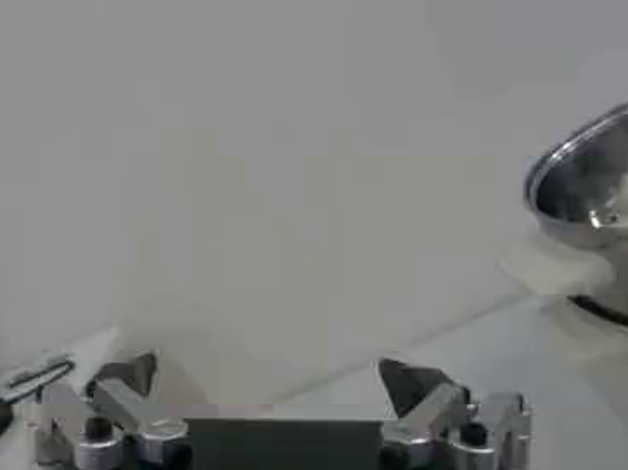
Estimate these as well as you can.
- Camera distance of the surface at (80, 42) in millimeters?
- Approximately 655 mm.
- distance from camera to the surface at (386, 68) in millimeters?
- Approximately 665 mm.
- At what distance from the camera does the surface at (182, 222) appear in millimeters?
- Approximately 712 mm.
